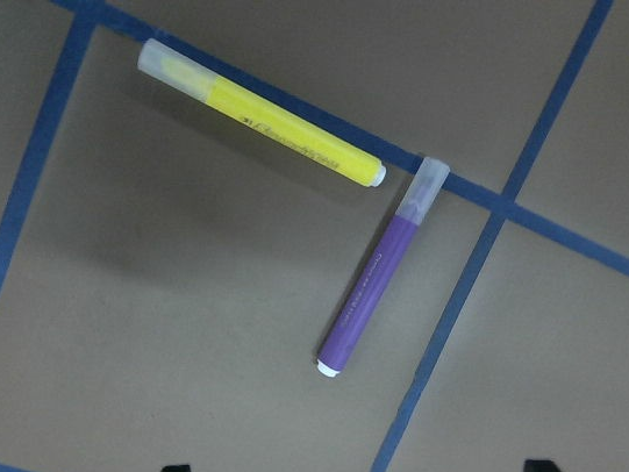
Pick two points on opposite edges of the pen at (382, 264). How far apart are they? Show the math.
Actual size ≈ 12.5 cm
Edges: (323, 374), (438, 161)
Apparent size = sqrt((438 - 323)^2 + (374 - 161)^2) = 242 px
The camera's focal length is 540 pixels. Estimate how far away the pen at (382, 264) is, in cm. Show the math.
Distance from the camera = focal length * actual size / apparent size = 540 * 12.5 / 242 = 27.9 cm
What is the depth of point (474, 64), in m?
0.267
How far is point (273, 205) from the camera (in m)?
0.267
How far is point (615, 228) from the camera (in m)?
0.297
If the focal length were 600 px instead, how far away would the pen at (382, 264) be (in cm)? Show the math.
Distance from the camera = focal length * actual size / apparent size = 600 * 12.5 / 242 = 31.0 cm
